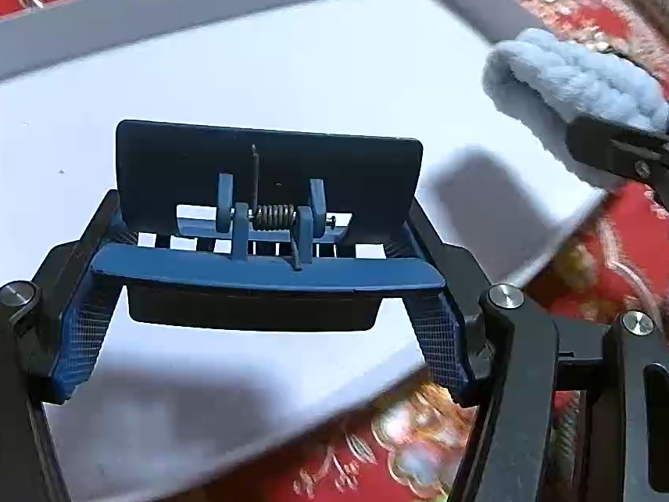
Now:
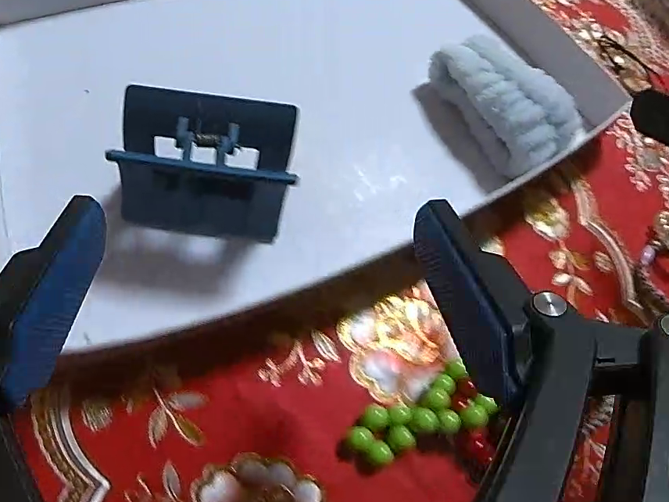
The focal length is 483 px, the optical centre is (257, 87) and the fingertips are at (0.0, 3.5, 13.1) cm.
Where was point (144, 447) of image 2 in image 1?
out of view
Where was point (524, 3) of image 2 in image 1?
[529, 20]
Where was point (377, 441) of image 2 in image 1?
out of view
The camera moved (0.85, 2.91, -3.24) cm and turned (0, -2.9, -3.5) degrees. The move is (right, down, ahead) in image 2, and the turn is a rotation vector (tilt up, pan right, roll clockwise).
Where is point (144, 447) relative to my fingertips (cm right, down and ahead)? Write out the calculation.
Match in image 1: out of view, so can't triangulate
Depth by eye: about 12.4 cm
Right of the camera: about -3.7 cm
Down from the camera: about 12.0 cm
From the fingertips = (right, down, depth) - fingertips = (-3.7, 12.0, 12.4) - (0.0, 3.5, 13.1) = (-3.7, 8.5, -0.7) cm
Would the fingertips close on that exact spot? no
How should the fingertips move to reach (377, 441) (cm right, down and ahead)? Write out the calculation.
Match in image 1: out of view, so can't triangulate
Depth by eye: about 12.6 cm
Right of the camera: about 4.0 cm
Down from the camera: about 11.9 cm
From the fingertips = (right, down, depth) - fingertips = (4.0, 11.9, 12.6) - (0.0, 3.5, 13.1) = (4.0, 8.4, -0.5) cm
Would the fingertips close on that exact spot? no
